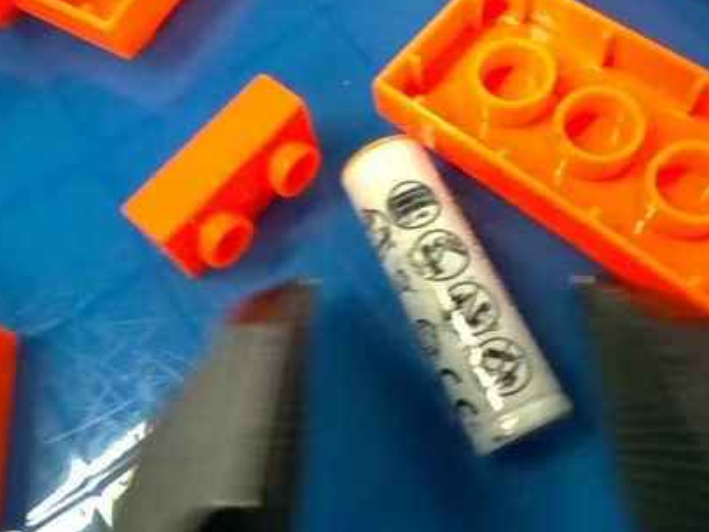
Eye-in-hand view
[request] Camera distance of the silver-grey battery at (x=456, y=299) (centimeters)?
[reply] 9.9 centimetres
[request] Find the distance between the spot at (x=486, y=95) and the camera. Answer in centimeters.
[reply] 11.1 centimetres
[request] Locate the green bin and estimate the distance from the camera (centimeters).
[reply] not in frame
